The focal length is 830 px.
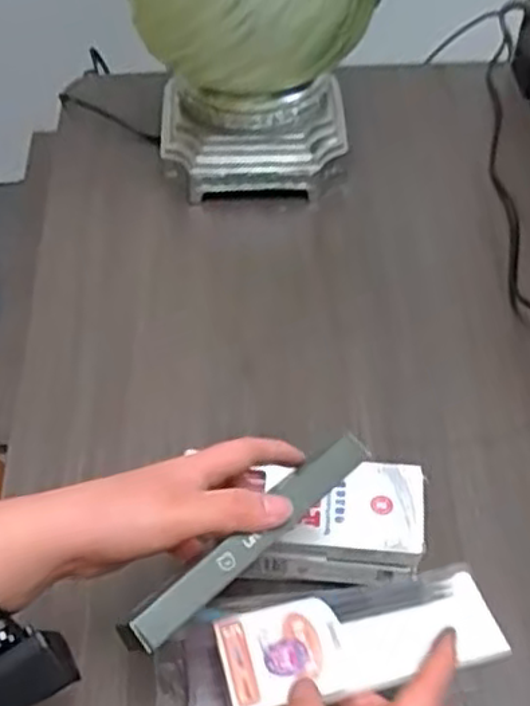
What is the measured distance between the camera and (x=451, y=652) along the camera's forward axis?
0.376 meters

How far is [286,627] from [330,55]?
1.675 ft

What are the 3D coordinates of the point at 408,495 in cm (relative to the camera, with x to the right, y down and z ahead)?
(9.1, 9.3, 52.1)

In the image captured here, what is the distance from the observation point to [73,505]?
0.376 m

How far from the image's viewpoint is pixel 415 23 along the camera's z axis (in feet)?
4.601

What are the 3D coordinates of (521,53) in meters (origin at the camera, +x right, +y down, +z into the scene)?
(0.267, -0.297, 0.972)

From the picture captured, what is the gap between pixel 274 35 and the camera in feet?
2.375

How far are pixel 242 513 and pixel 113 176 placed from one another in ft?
1.901

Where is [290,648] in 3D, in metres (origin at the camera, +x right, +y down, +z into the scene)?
(0.013, 0.150, 0.401)

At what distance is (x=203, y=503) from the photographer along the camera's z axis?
1.238 feet

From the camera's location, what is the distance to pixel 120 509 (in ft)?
1.219

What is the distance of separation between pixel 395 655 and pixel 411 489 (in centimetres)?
14.3

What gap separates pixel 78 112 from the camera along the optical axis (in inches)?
37.54

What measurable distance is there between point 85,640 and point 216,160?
0.473 metres

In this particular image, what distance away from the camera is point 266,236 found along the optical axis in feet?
2.590

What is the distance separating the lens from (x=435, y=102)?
2.941 ft
